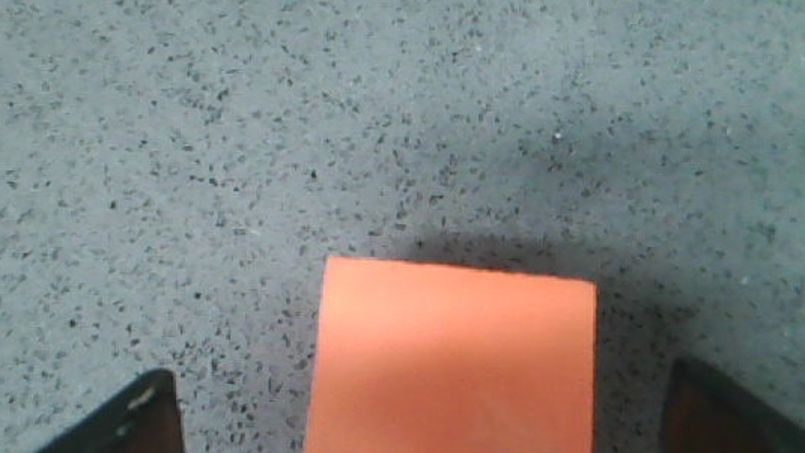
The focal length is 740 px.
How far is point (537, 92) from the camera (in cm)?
24.5
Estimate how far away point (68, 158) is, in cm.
23.0
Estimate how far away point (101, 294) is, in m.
0.219
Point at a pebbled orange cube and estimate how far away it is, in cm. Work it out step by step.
Location: (450, 429)
Edges: (310, 411), (591, 436)
Apparent span = √((591 - 310)² + (436 - 411)²) = 282 px
Real span ≈ 5.9 cm
Depth = focal length · real span / apparent span = 740 · 5.9 / 282 = 15.5 cm
